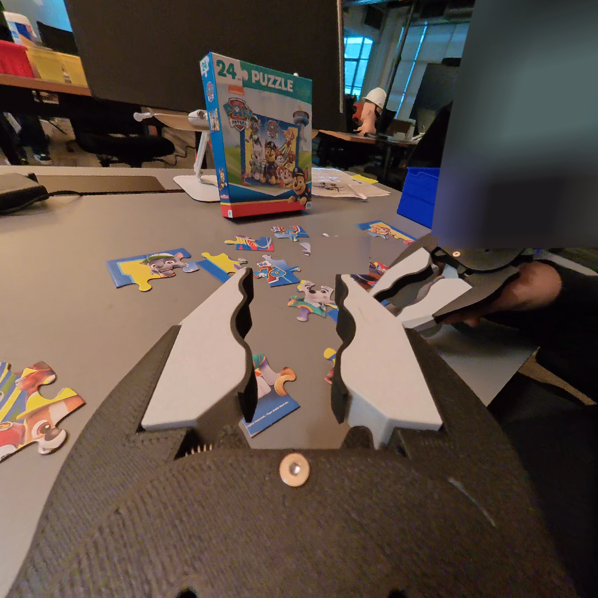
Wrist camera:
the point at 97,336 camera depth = 21cm
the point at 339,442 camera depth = 18cm
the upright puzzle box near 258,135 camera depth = 41cm
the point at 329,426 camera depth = 19cm
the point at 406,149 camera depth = 266cm
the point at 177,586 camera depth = 4cm
